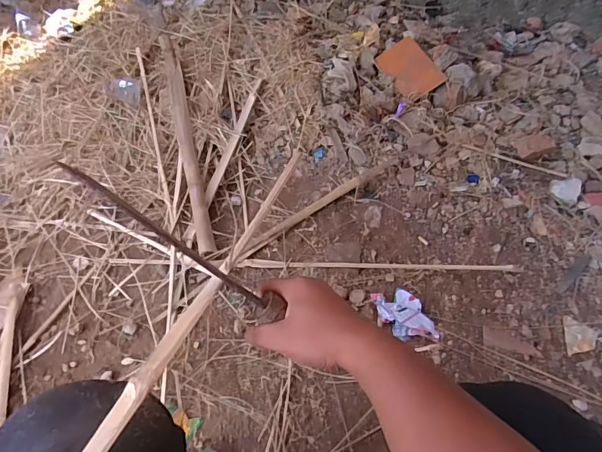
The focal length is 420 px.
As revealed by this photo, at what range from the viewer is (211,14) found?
4.475ft

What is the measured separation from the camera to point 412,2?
1.461 meters

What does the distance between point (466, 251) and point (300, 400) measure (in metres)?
0.486

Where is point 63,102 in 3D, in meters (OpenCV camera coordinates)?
(-0.631, -0.329, 1.119)

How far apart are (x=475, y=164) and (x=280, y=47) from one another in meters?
0.653

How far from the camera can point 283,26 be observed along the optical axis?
1298 millimetres

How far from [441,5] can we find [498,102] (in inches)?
19.23

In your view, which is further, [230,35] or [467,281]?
[230,35]

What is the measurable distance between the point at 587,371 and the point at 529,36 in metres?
1.072

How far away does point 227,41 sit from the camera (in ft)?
4.193

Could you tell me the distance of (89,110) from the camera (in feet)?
3.626

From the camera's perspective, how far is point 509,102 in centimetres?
117.4

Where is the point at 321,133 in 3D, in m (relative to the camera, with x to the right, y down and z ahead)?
(0.053, -0.242, 1.110)

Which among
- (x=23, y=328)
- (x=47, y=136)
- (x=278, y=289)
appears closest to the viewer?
(x=278, y=289)

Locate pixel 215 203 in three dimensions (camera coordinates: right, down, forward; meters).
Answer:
(-0.202, -0.053, 0.996)

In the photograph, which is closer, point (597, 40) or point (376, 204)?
point (376, 204)

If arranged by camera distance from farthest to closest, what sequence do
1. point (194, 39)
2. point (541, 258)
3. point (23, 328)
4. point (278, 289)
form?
point (194, 39) > point (541, 258) > point (23, 328) > point (278, 289)

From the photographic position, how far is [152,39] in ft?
4.227

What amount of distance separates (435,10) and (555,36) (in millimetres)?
386

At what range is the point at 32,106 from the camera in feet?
3.701

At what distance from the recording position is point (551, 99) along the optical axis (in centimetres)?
117.8

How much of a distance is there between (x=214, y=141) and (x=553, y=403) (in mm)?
921

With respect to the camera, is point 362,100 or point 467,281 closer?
point 467,281
